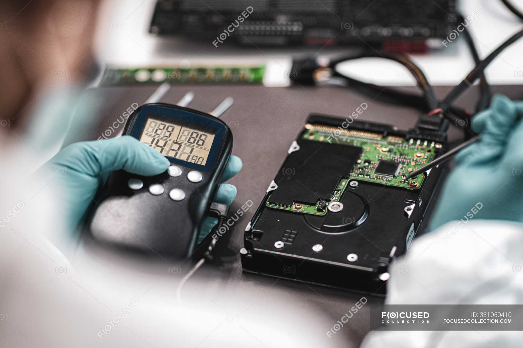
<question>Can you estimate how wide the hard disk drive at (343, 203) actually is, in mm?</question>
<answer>The span of the hard disk drive at (343, 203) from edge to edge is 107 mm.</answer>
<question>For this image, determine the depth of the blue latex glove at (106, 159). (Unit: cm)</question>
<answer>From the lens, the blue latex glove at (106, 159) is about 53.2 cm away.</answer>
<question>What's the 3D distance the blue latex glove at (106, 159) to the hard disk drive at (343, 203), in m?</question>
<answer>A straight line from the blue latex glove at (106, 159) to the hard disk drive at (343, 203) would be 0.170 m long.</answer>
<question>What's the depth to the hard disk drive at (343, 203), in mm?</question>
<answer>Measured from the camera, the hard disk drive at (343, 203) is 523 mm away.</answer>
